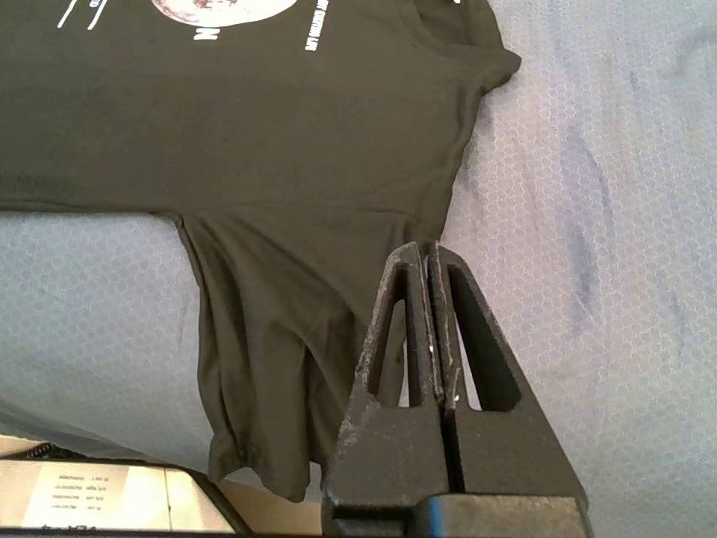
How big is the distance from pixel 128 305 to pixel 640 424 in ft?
0.999

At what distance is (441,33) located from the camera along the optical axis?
15.34 inches

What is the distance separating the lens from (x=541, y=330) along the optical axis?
0.273 metres

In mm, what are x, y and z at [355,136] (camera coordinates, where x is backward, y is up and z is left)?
(-335, 92, 2)

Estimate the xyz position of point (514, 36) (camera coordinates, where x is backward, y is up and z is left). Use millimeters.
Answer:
(-386, 191, -128)

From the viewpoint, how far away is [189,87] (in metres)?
0.361

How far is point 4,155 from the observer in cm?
33.4

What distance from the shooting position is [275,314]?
0.280m

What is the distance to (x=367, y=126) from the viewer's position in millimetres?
339

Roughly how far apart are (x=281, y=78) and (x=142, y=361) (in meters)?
0.223

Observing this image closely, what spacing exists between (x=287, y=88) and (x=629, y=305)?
0.277 m

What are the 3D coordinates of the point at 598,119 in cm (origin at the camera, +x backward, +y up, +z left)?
(-34.4, 11.0, -17.7)

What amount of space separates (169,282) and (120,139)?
11.4 cm

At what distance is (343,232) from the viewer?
296mm

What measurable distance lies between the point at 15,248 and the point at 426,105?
11.54 inches

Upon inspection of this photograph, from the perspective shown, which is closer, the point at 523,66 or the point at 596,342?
the point at 596,342

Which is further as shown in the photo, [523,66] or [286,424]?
[523,66]

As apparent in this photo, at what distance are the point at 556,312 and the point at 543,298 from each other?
1.2 cm

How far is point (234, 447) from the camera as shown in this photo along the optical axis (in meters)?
0.282

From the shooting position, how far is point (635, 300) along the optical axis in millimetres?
270
